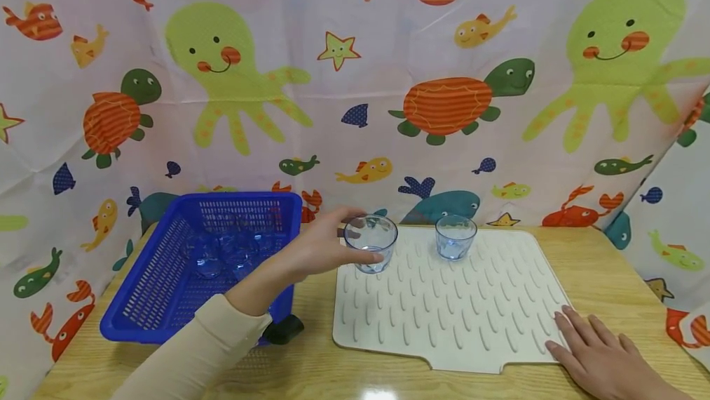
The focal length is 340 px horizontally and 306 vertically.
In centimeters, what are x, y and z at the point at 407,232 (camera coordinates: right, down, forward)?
(11.1, 7.8, 74.6)

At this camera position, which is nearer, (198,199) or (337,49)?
(337,49)

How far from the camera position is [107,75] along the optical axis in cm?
54.1

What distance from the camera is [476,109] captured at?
1.977ft

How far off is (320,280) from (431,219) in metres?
0.290

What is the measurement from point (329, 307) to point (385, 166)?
0.313 metres

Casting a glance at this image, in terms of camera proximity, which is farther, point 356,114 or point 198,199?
point 198,199

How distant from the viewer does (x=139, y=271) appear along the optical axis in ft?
1.723

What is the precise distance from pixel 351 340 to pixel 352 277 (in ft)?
0.433

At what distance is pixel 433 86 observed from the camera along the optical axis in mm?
567

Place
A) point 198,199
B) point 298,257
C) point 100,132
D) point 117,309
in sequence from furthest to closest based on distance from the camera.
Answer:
point 198,199
point 100,132
point 117,309
point 298,257

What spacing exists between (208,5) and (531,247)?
2.412 ft

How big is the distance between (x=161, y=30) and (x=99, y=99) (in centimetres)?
16.7

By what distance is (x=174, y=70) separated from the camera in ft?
1.789

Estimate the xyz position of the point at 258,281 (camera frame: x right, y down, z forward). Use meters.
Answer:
(-0.102, 0.096, 0.349)

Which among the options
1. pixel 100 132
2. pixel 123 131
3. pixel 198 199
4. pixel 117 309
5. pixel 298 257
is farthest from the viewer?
pixel 198 199

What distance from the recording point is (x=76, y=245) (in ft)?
1.681

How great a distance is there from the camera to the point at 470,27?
1.691ft

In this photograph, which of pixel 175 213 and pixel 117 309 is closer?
pixel 117 309

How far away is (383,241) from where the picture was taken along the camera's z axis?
0.512 meters

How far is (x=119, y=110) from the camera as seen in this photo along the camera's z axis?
58.8 centimetres

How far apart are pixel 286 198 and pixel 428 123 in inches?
12.44

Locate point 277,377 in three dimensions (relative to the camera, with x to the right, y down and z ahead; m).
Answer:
(-0.116, 0.296, 0.491)
